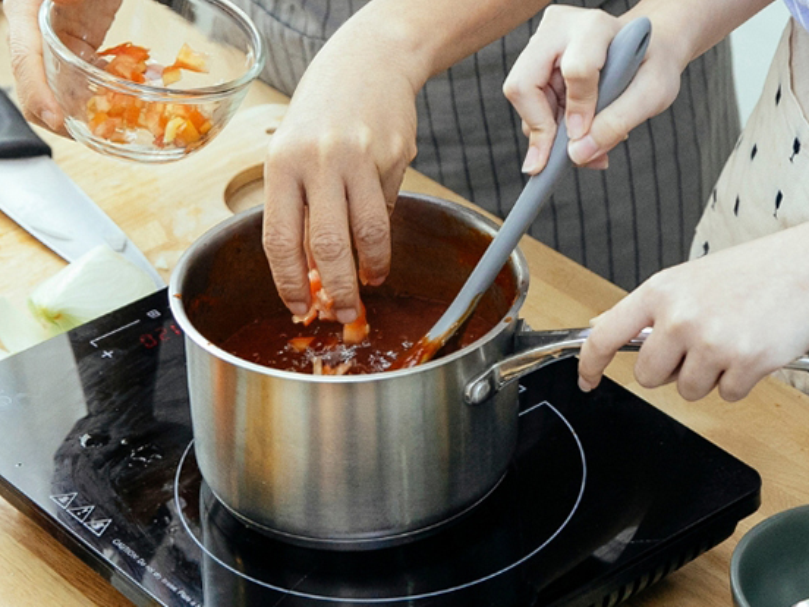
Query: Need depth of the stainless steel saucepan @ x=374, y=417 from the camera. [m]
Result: About 0.903 m from the camera.
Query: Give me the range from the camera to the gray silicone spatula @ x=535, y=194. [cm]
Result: About 96.3 cm from the camera.
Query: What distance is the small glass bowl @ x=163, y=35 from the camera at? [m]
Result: The small glass bowl @ x=163, y=35 sits about 1.178 m away.
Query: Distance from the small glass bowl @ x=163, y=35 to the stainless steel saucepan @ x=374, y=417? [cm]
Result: My estimate is 36.8 cm.
